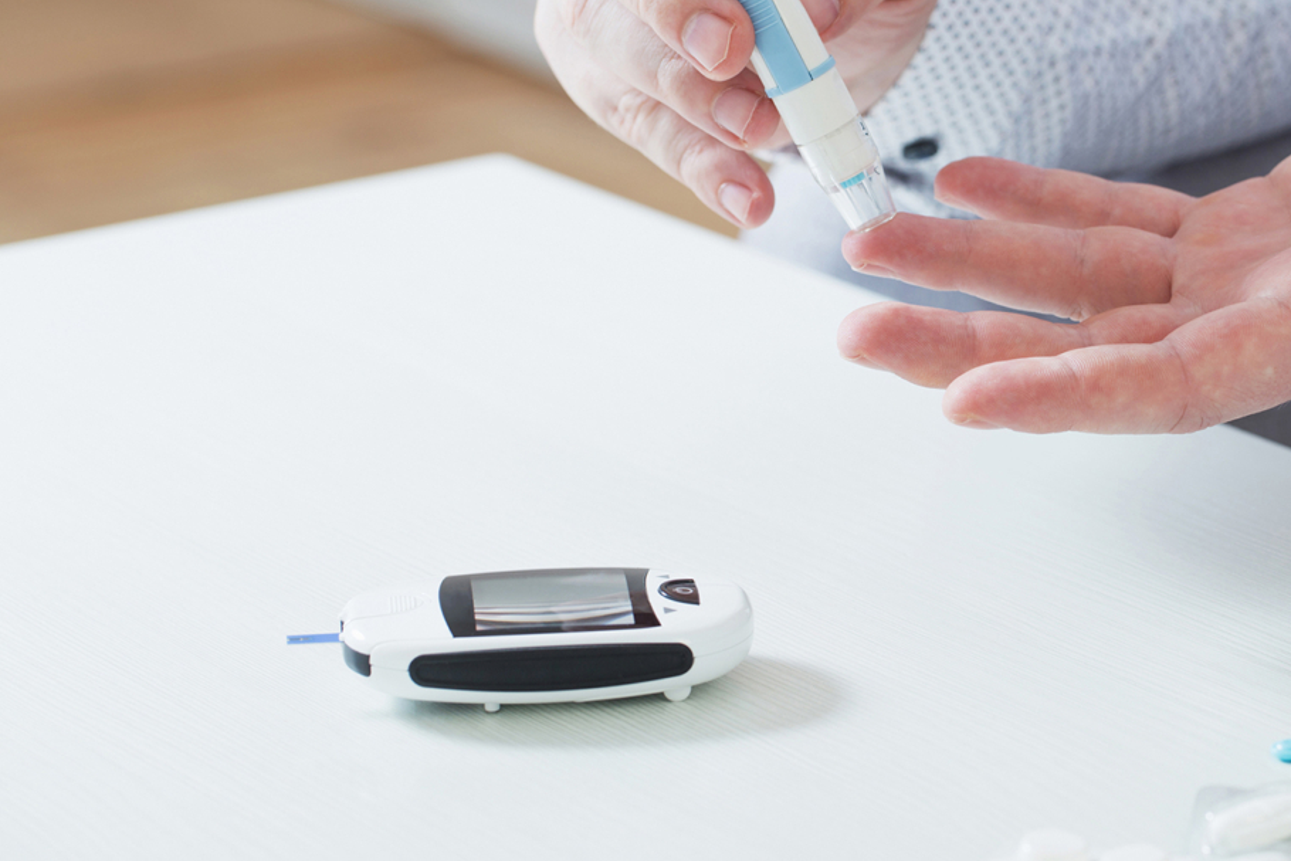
If you measured the glucometer black grip at (551, 665) with a tape, what would you get along its longest side?
(A) 13.2 centimetres
(B) 6.3 centimetres
(B)
Grasp planning: width of the glucometer black grip at (551, 665) (centimetres)?
0.9 centimetres
Quick question, how long is the glucometer white casing at (546, 634)?
(A) 19.6 centimetres
(B) 9.3 centimetres
(B)
what's the real distance the glucometer black grip at (551, 665) to the glucometer white casing at (546, 634)
Measure in centimetres.
0.7 centimetres
From this vantage point, how far off is the glucometer black grip at (551, 665)?
(A) 56.8 centimetres
(B) 31.3 centimetres
(A)
